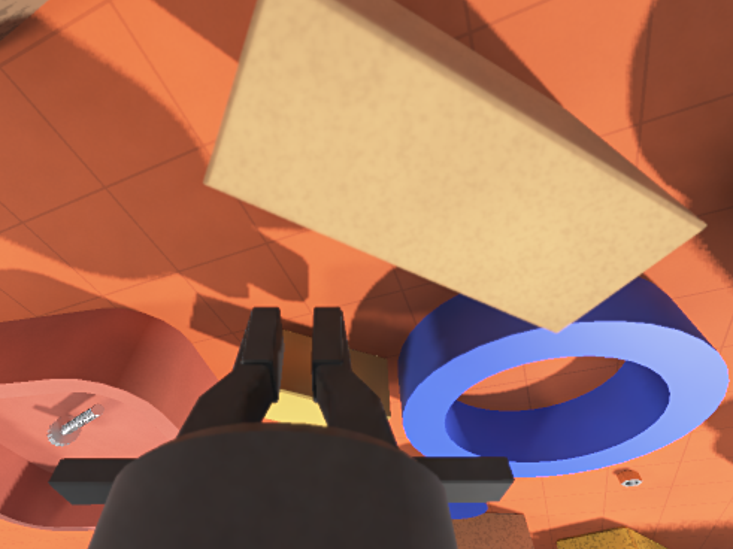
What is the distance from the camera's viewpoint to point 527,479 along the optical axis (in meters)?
0.248

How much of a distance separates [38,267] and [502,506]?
305 mm

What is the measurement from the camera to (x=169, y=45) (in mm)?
84

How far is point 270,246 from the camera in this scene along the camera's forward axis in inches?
4.88

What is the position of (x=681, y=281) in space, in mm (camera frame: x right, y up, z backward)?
(103, -2, -139)

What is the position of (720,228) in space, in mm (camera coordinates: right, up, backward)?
(103, 14, -125)

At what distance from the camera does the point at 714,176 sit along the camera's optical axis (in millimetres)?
113

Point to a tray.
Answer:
[9, 434]

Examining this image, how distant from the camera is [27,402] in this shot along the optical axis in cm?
18.1

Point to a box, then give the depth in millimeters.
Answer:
(430,154), 51 millimeters

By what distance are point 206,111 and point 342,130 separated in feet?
0.211

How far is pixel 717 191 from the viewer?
0.382 ft

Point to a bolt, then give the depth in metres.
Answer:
(67, 430), 0.180 metres

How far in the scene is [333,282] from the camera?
0.444 feet

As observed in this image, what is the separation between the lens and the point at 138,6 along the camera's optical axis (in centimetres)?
7.9

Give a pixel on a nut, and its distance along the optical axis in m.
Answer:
[629,478], 0.236 m
